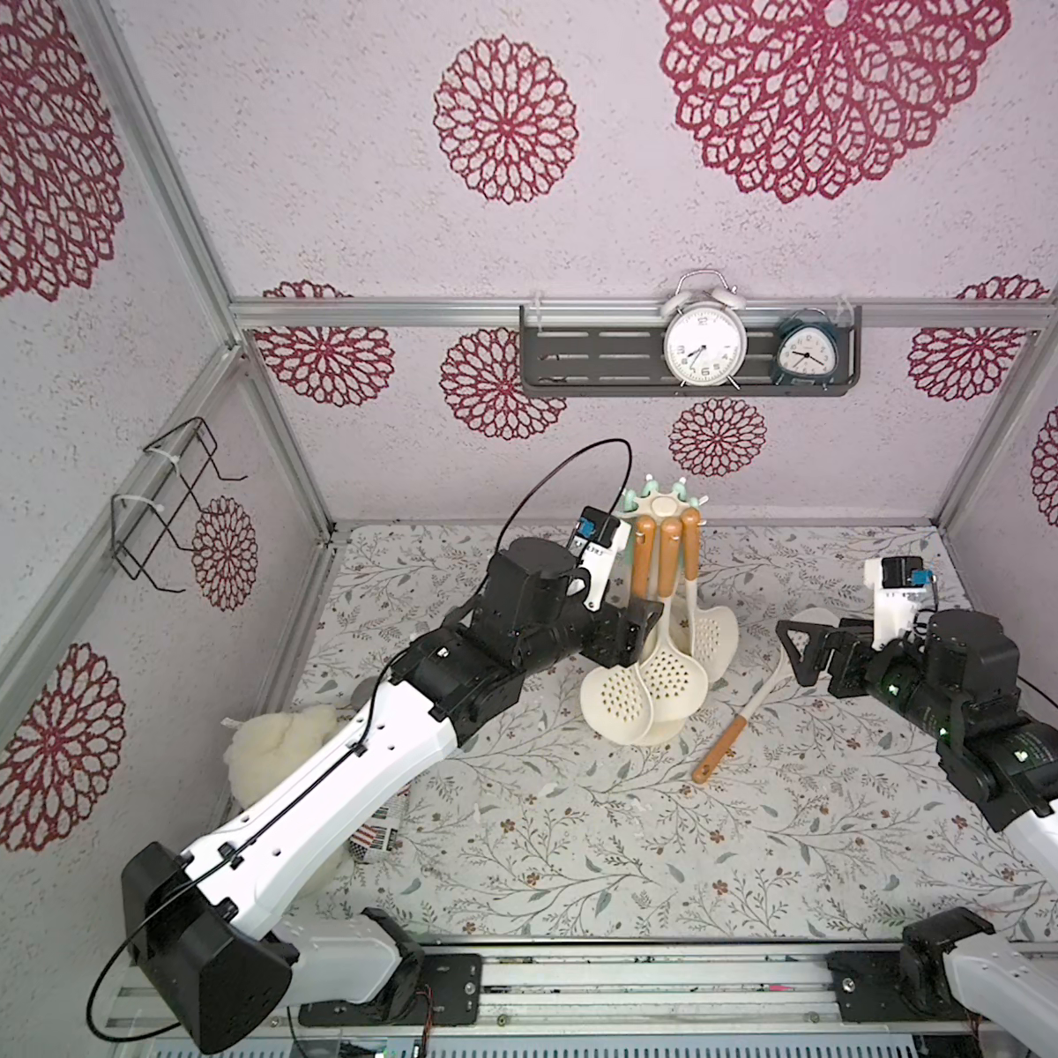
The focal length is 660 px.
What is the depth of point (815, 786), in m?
0.917
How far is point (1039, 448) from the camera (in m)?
1.026
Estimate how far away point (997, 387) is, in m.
1.066
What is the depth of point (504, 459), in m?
1.176
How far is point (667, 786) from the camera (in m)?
0.916
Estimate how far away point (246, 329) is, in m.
0.953
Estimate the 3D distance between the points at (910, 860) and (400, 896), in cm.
65.8
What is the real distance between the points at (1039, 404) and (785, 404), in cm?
38.5
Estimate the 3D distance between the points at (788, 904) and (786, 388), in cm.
68.6
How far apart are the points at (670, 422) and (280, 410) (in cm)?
64.3
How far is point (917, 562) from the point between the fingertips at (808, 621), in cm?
14.2
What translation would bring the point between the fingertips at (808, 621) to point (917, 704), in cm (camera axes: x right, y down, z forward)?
5.3, 6.8, -14.4
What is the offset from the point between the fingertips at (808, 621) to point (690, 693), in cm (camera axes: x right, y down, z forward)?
-11.2, 10.6, 15.4
